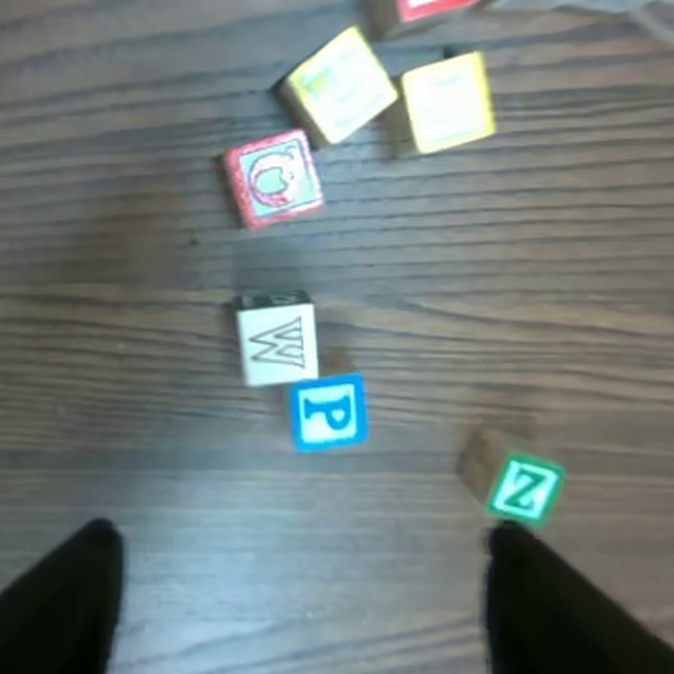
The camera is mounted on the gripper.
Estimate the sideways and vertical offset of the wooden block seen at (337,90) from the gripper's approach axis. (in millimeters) It's 15 mm right and 56 mm up in the gripper's frame.
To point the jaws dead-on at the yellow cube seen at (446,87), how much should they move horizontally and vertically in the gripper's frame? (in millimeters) To line the gripper up with the yellow cube seen at (446,87) in its own frame, it should move 54 mm right and 57 mm up.
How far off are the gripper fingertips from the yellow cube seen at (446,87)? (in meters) 0.182 m in a straight line.
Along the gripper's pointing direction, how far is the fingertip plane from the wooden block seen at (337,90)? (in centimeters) About 15.9 cm.
